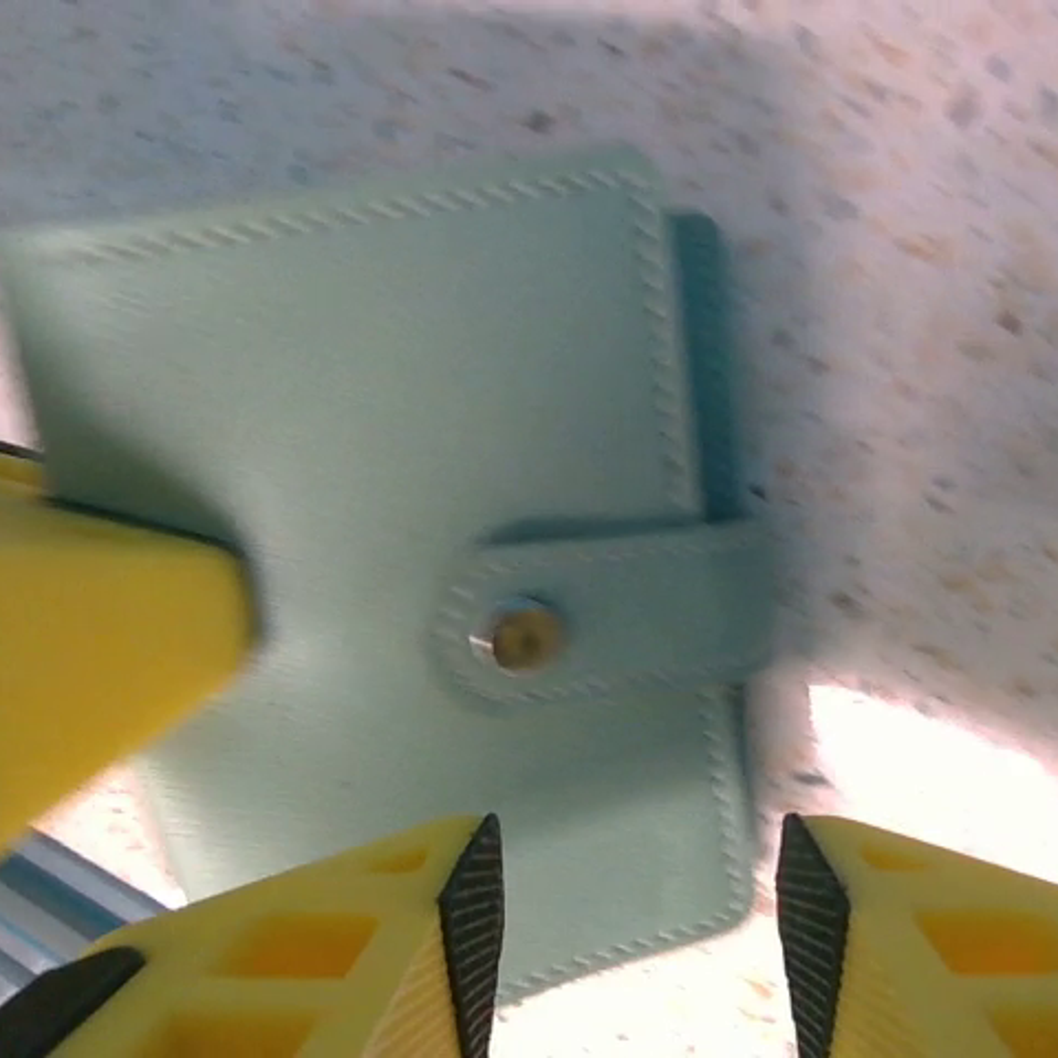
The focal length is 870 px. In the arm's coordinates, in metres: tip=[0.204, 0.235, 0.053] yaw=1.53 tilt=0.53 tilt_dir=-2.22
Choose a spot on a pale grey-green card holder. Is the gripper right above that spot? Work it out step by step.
Pale grey-green card holder: at (360, 441)
Where the gripper would land: (725, 762)
Gap right in the image ≈ -0.033 m
Gap up in the image ≈ 0.044 m
Image right, in the arm's axes = (cos(yaw), sin(yaw)) = (cos(1.53), sin(1.53)) = (0.041, 0.999)
Image up, in the arm's axes = (-sin(yaw), cos(yaw)) = (-0.999, 0.041)
Move = gap right * image right + gap up * image up = -0.033 * (0.041, 0.999) + 0.044 * (-0.999, 0.041) = (-0.045, -0.031) m
Target = tip + move = (0.204, 0.235) + (-0.045, -0.031) = (0.159, 0.204) m
Distance to move = sqrt((-0.045)^2 + (-0.031)^2) = 0.055 m
Lined up (within 0.02 m)? 0.055 >= 0.02, so no
